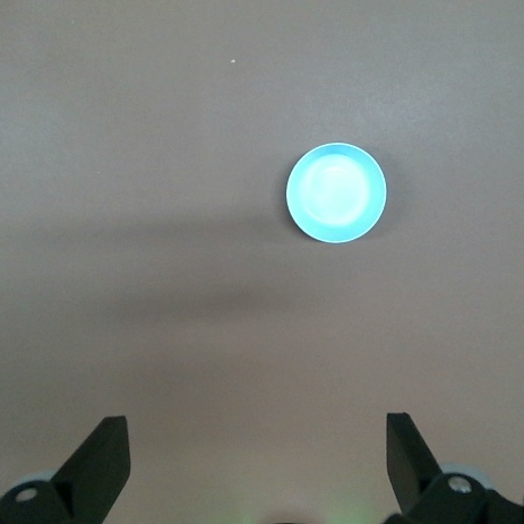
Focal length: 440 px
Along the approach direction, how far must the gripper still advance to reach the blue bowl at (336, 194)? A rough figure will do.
0.41 m

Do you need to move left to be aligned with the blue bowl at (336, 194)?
nope

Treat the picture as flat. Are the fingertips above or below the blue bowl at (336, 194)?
below

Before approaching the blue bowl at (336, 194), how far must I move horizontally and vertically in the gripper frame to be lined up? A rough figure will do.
right 0.08 m and up 0.10 m

